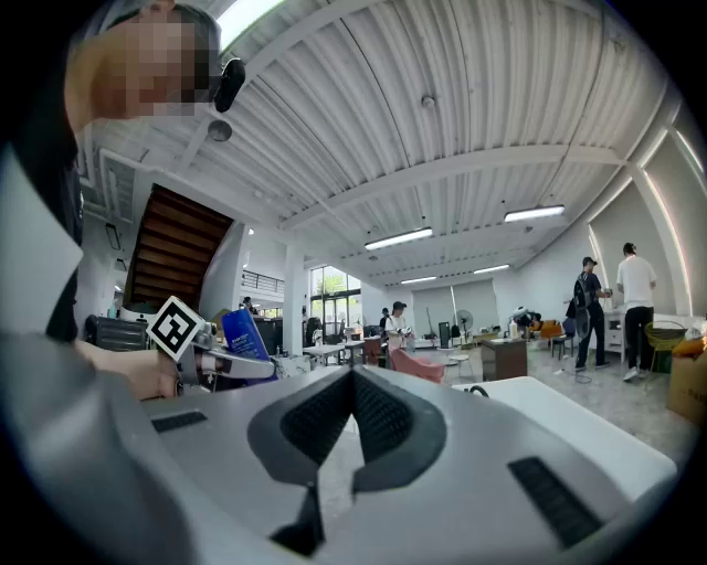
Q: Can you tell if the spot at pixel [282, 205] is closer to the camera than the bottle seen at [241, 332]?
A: no
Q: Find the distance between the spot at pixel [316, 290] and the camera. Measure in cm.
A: ~544.8cm
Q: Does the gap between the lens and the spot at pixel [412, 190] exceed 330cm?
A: no
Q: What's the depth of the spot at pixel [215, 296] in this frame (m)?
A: ~2.169m
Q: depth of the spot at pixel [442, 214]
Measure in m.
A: ~2.574m
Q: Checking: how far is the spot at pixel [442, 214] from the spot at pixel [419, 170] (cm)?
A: ~121.5cm
